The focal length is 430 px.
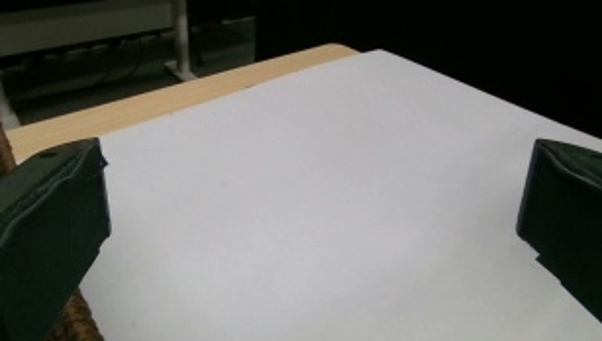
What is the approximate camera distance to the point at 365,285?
12.90 inches

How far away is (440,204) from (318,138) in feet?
0.493

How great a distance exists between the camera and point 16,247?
62 mm

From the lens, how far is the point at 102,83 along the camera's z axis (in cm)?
181.8

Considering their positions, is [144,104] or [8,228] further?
[144,104]

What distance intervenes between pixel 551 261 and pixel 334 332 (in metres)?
0.227

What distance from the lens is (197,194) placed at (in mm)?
388

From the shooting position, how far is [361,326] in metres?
0.299

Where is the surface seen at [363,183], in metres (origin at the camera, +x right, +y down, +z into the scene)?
(0.061, 0.012, 0.424)

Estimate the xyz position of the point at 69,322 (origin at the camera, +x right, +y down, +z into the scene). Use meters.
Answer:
(-0.083, 0.055, 0.152)

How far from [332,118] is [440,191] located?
0.160 m

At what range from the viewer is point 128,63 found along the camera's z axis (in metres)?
2.005

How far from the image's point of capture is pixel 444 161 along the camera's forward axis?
46.9cm

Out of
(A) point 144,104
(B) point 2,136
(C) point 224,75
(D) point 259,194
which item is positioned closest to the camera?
(B) point 2,136

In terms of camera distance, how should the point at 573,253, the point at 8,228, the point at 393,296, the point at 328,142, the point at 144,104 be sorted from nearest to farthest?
the point at 8,228
the point at 573,253
the point at 393,296
the point at 328,142
the point at 144,104

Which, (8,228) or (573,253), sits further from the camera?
(573,253)

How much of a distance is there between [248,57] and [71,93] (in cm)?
87.4

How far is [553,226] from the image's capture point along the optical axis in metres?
0.086

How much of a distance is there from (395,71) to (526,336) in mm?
436

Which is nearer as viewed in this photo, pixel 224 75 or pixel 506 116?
pixel 506 116

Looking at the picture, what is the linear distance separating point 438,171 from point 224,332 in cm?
27.7

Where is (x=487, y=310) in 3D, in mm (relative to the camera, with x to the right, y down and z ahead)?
(135, 102, 320)

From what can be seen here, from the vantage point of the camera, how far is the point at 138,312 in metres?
0.290
